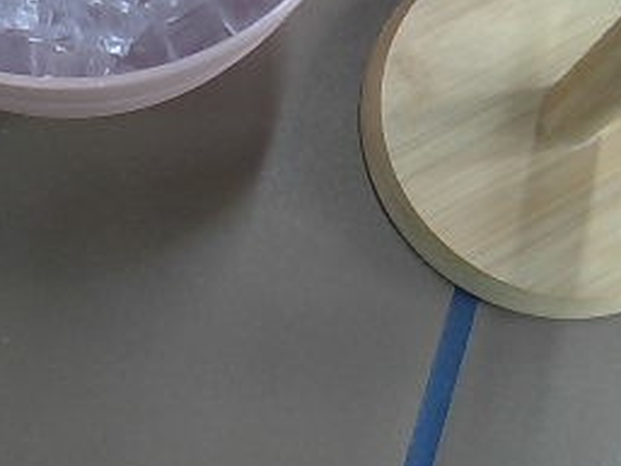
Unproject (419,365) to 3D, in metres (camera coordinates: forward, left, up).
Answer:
(0.416, -0.040, -0.049)

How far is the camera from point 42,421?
383mm

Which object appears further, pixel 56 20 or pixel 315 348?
pixel 315 348

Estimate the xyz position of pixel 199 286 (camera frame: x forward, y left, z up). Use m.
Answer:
(0.409, 0.041, -0.019)

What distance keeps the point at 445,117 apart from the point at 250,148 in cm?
7.4

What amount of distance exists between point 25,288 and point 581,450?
212 millimetres

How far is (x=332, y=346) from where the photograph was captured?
1.351ft

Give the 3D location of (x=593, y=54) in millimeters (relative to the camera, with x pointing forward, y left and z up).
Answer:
(403, -95, 60)

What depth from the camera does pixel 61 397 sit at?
387 millimetres

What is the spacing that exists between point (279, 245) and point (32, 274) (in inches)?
3.61

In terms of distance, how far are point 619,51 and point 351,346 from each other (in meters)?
0.133

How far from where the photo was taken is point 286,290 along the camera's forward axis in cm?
41.5

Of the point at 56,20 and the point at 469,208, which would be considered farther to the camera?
the point at 469,208

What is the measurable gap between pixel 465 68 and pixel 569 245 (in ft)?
0.254

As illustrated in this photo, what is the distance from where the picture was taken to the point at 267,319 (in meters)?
0.410

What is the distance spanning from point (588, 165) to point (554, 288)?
0.050m

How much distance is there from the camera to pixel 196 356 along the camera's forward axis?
401mm

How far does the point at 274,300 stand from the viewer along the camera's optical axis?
0.413 m

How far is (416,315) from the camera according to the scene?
16.60 inches

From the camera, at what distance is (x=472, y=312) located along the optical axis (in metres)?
0.426
